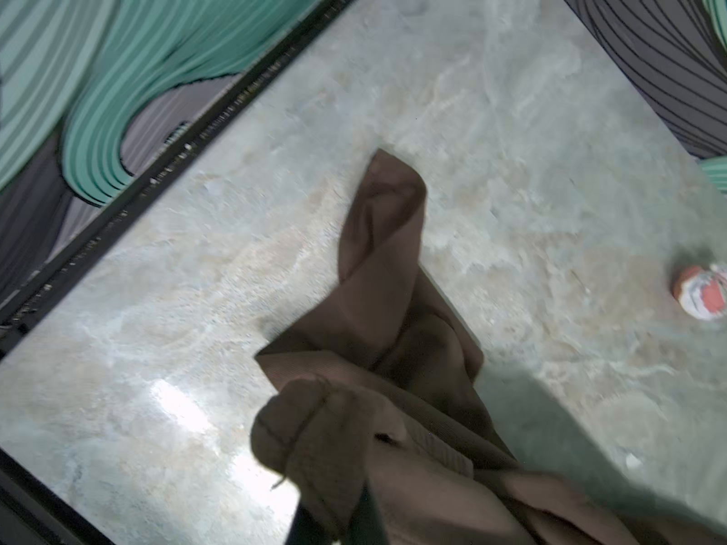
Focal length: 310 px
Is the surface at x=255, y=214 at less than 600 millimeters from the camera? Yes
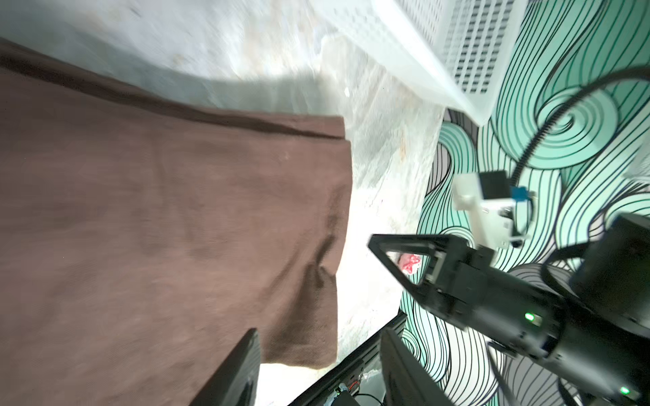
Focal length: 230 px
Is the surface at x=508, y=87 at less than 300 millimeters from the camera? No
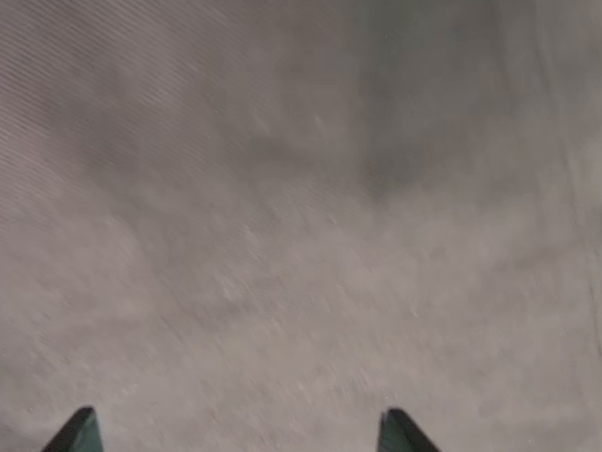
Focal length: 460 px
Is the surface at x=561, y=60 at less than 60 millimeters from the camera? No
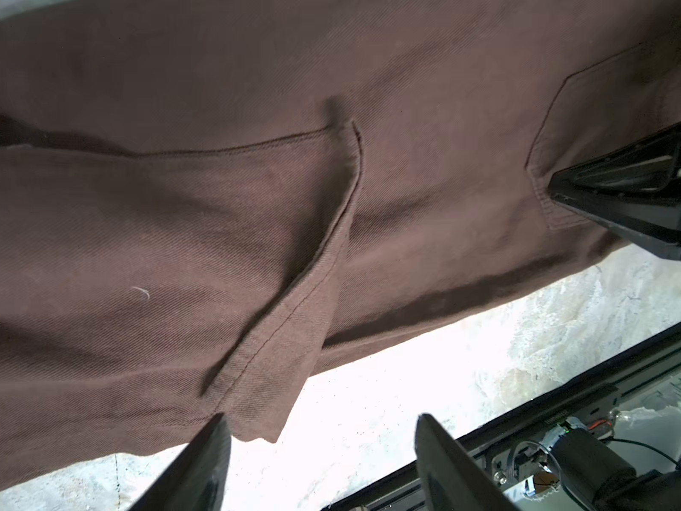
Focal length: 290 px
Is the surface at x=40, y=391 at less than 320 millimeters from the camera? Yes
